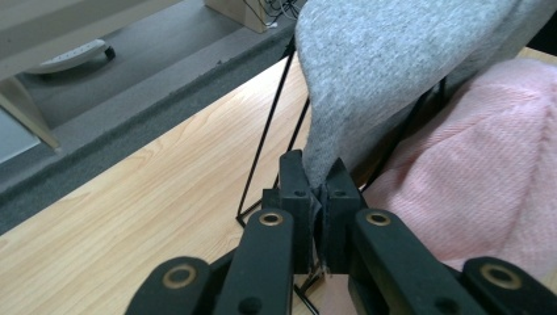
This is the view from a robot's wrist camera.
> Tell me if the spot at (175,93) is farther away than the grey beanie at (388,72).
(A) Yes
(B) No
A
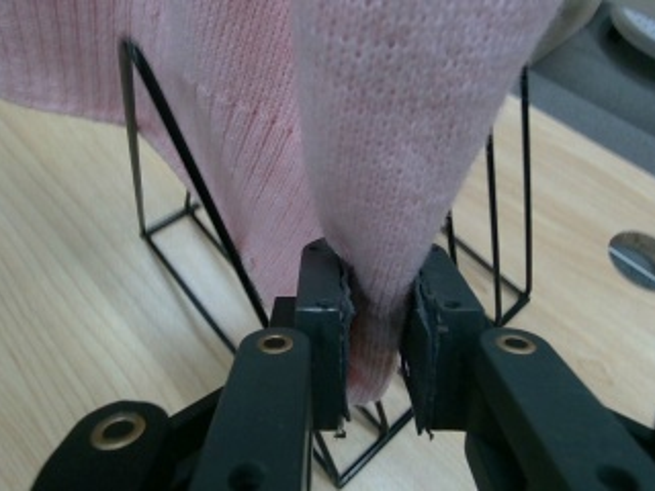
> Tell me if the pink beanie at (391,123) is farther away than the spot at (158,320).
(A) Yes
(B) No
B
